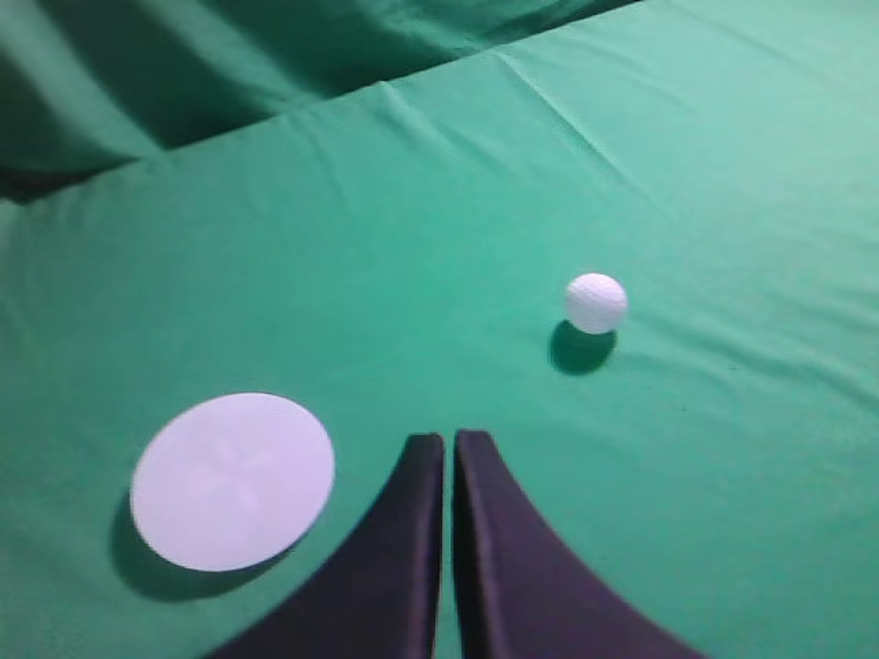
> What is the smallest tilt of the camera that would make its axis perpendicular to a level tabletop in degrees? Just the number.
42
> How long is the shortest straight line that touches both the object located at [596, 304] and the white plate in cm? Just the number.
17.1
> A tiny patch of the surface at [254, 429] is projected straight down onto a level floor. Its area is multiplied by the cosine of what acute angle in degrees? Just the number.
6
